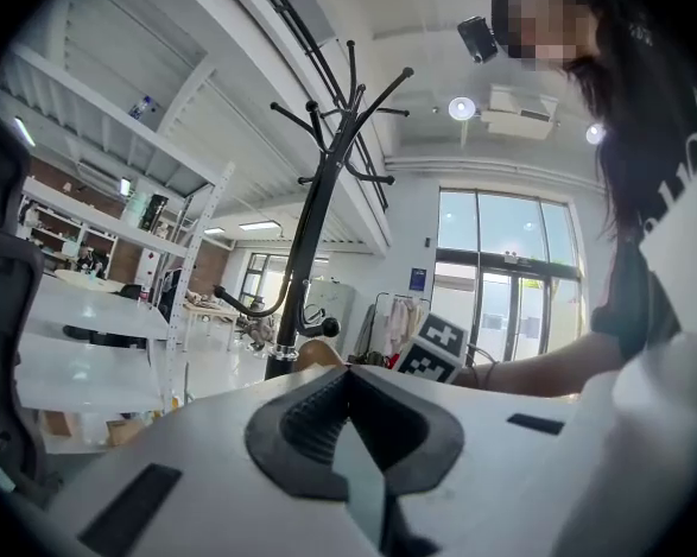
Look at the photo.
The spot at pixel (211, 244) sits 4.6 meters from the camera.
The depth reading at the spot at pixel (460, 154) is 3.3 meters.
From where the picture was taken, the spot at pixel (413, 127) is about 3.5 meters away.
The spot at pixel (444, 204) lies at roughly 3.9 meters from the camera.
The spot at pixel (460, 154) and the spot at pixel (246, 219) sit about 5.2 meters from each other.
